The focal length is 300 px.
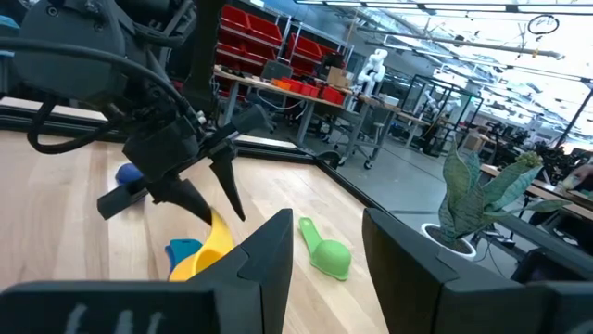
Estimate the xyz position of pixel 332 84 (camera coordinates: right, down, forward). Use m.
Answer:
(0.466, -1.147, 4.072)

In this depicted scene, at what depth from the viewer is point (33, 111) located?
22.33 inches

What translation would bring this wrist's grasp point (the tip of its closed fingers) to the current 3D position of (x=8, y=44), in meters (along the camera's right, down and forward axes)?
(-0.180, -0.092, 0.066)

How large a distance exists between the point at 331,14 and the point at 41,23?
562.9 cm

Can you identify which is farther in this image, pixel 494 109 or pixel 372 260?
pixel 494 109

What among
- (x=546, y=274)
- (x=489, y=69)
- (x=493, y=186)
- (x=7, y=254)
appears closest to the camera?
(x=7, y=254)

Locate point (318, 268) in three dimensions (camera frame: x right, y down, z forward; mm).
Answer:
(30, 145, 439)

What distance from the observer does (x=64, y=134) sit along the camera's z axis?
0.555 metres

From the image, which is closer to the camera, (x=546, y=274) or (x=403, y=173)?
(x=546, y=274)

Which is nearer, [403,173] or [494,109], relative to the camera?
[403,173]

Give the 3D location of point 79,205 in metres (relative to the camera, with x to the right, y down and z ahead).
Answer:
(-0.292, 0.048, 0.396)

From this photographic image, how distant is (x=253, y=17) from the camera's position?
3.940 m

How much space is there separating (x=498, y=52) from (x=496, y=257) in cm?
402.2

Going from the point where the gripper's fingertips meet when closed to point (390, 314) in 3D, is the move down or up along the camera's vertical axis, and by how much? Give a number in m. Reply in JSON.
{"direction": "down", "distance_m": 0.021}

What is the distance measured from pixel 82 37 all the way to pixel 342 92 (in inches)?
150.67

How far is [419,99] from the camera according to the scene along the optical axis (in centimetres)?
554.8

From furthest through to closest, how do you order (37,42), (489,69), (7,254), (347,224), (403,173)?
(489,69) > (403,173) > (347,224) > (7,254) > (37,42)

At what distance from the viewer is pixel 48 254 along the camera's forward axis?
0.312 m

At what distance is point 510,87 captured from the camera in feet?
16.511

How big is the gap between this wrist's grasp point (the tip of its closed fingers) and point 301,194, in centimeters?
56.2

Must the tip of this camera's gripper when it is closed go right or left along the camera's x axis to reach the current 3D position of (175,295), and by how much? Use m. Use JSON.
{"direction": "left", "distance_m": 0.025}

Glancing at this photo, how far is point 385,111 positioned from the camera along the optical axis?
4.160m

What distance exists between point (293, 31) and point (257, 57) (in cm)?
109.8

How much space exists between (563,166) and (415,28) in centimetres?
383.2

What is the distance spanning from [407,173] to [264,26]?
3079 mm

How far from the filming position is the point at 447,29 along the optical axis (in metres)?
5.253

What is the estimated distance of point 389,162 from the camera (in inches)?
199.06
